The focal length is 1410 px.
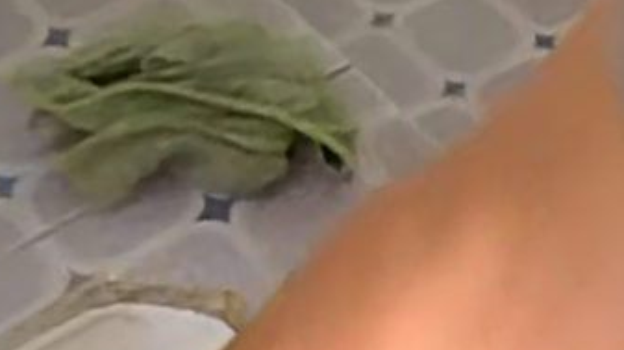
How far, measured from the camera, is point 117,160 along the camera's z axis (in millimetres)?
669

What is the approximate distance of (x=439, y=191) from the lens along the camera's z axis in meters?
0.335

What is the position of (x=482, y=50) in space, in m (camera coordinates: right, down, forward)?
(0.110, -0.080, 0.912)

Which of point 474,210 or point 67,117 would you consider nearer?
point 474,210

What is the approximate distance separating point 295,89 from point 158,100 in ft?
0.217

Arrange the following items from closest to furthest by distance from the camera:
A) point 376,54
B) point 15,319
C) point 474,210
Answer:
point 474,210 < point 15,319 < point 376,54

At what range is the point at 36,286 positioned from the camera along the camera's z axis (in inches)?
25.83

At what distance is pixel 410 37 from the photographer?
36.08 inches

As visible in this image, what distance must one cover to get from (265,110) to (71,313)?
0.131 m

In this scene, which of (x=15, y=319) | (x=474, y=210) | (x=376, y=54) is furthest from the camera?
(x=376, y=54)

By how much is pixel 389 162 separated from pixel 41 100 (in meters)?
0.174

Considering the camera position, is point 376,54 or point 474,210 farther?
point 376,54

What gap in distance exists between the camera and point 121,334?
66.2 cm

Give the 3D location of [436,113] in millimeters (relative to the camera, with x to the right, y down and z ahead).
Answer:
(77, -38, 873)

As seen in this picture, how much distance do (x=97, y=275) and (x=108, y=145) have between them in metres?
0.061

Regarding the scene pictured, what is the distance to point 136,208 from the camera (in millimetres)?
689

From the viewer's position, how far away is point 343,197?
0.694m

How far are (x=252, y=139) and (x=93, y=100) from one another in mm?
78

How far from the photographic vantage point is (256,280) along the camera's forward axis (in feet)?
2.181

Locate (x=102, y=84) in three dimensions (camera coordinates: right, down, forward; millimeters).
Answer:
(-102, -44, 689)

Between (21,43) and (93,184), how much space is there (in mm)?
126

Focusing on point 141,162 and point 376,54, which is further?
point 376,54

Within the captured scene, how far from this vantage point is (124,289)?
2.167 feet
